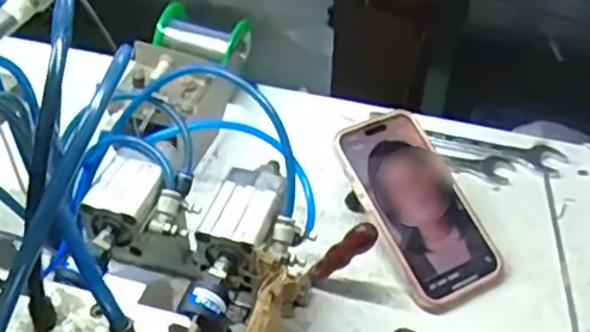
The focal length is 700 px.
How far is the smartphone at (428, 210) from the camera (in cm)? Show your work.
Edge pixels: (369, 118), (468, 293)
Physical size parallel to the image plane ≈ 15.3 cm
Size in pixels = √((468 − 369)² + (293 − 118)²) = 201 px
Depth = focal length × physical size / size in pixels = 700 × 15.3 / 201 = 53.3 cm
